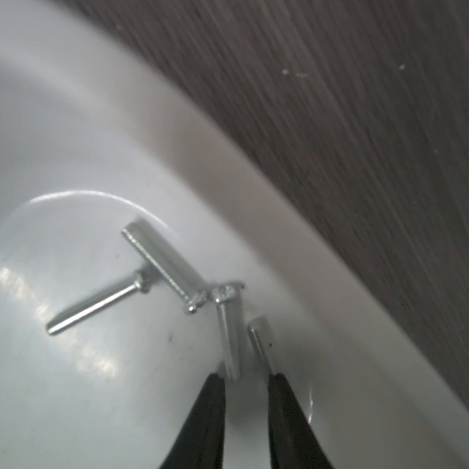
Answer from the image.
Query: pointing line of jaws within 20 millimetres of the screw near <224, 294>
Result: No
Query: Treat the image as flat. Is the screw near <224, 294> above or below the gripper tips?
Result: Above
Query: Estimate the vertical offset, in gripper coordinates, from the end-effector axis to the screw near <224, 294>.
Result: 32 millimetres up
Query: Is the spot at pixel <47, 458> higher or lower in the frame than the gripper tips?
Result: Lower
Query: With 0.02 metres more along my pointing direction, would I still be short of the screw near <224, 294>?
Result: No
